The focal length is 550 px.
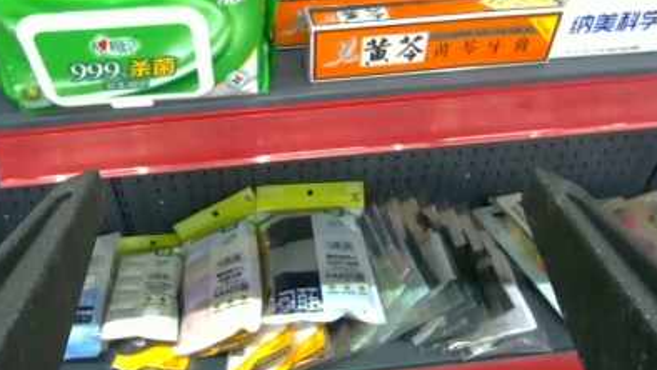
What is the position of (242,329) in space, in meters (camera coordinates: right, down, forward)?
(-0.106, 0.176, 0.660)

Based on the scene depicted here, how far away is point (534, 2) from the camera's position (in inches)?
17.08

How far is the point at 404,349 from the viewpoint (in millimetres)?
710

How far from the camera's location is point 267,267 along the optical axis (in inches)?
27.96

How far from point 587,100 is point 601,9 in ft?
0.223

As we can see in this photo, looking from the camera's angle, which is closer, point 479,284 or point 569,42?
point 569,42

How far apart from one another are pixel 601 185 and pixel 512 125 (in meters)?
0.622

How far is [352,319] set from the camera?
0.678m

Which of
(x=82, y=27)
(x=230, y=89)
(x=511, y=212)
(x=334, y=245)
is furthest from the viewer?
(x=511, y=212)

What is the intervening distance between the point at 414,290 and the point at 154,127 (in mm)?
458

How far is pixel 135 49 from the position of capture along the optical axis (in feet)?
1.117

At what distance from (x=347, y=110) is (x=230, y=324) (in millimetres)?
363

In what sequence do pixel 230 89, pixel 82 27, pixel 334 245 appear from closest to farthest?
pixel 82 27, pixel 230 89, pixel 334 245

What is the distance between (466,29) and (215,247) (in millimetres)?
449

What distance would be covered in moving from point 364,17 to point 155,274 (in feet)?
1.619

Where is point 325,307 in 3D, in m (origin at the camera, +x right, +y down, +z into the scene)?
(-0.005, 0.145, 0.650)

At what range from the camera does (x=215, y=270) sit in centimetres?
71.6

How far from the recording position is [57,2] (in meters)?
0.318

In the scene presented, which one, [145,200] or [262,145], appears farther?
[145,200]

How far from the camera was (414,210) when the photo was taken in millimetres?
849

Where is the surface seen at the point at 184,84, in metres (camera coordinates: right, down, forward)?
(-0.099, -0.068, 0.370)

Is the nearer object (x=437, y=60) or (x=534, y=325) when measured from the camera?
(x=437, y=60)

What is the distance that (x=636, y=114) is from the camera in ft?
1.527
